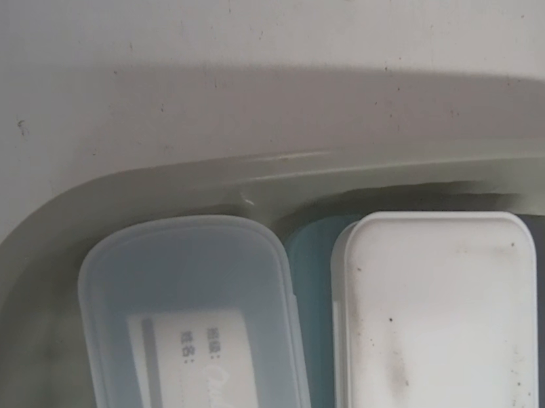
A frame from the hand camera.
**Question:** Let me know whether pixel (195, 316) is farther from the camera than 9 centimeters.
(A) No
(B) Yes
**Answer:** B

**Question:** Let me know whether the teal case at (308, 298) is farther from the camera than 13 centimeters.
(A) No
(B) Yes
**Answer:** B

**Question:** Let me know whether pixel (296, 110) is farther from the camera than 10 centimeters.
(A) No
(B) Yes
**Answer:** B

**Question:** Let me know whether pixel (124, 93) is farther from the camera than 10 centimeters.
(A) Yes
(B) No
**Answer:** A

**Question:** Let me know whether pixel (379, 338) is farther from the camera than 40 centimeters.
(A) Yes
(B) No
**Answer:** B

